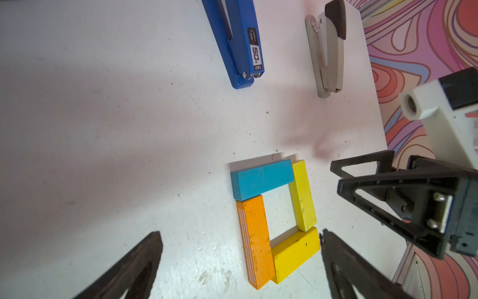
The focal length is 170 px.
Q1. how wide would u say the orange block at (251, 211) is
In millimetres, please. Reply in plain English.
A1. The real-world width of the orange block at (251, 211) is close to 30 mm.

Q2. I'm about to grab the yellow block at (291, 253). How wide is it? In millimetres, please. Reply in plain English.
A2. The yellow block at (291, 253) is approximately 35 mm in width.

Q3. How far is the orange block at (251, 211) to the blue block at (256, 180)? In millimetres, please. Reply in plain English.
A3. The orange block at (251, 211) and the blue block at (256, 180) sit about 31 mm from each other.

